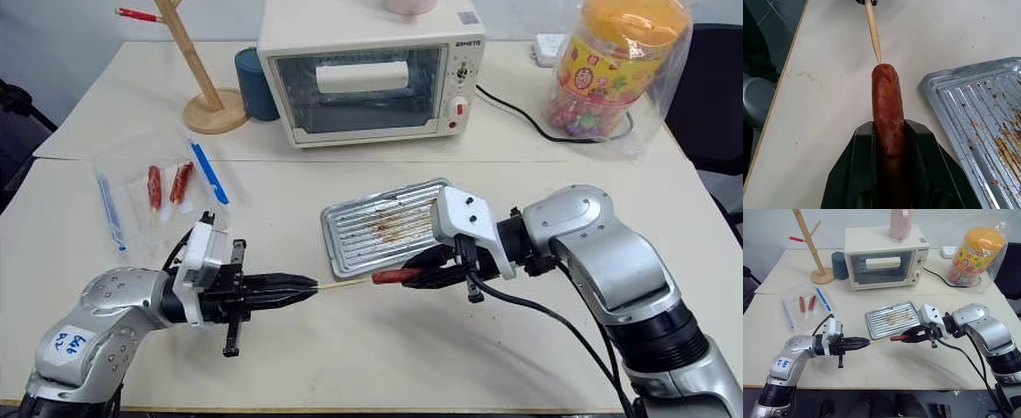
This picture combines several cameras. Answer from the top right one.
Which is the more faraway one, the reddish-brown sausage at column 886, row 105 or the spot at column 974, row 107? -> It's the spot at column 974, row 107.
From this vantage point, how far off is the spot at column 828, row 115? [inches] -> It's roughly 8.4 inches from the lens.
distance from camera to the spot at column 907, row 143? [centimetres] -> Its depth is about 8.1 centimetres.
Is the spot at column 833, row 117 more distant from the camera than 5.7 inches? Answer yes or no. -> Yes
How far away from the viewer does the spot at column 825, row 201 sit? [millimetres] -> Roughly 58 millimetres from the viewpoint.
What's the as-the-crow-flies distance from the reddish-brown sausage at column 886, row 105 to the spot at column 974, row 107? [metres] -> About 0.155 metres apart.
